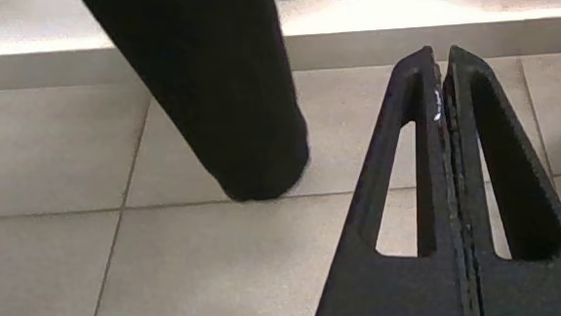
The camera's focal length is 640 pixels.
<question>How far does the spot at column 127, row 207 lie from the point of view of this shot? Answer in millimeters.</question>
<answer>915 millimeters</answer>
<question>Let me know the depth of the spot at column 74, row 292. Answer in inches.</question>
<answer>33.8 inches</answer>
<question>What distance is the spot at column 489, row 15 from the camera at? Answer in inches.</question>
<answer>36.5 inches</answer>
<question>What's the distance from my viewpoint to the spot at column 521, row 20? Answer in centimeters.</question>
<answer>91.6 centimeters</answer>
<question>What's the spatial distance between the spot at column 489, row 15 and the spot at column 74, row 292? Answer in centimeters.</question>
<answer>67.7 centimeters</answer>
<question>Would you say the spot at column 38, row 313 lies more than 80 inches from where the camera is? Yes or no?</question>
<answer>no</answer>
